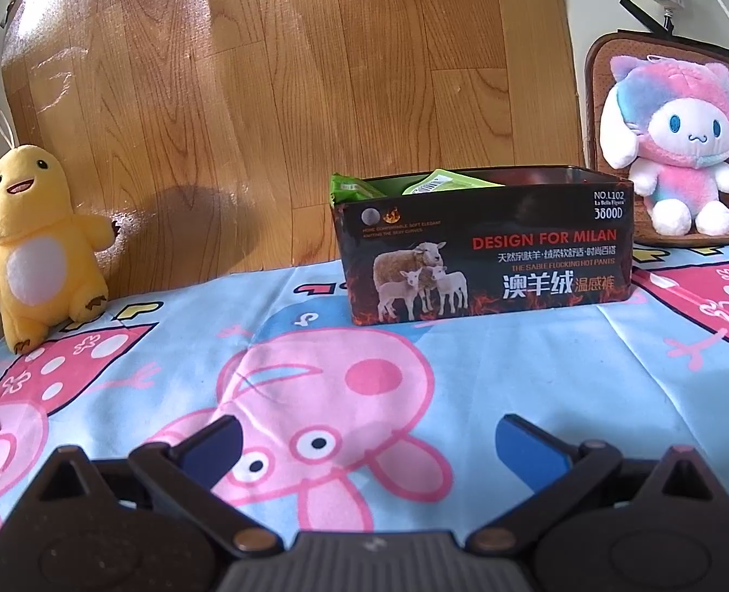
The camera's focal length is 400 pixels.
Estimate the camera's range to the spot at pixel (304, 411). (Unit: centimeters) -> 19.0cm
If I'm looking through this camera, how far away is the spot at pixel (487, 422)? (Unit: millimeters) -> 164mm
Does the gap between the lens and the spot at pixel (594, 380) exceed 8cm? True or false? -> True
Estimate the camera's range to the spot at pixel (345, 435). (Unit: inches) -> 6.8in
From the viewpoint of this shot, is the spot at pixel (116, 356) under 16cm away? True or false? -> False
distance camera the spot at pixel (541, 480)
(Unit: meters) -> 0.099m
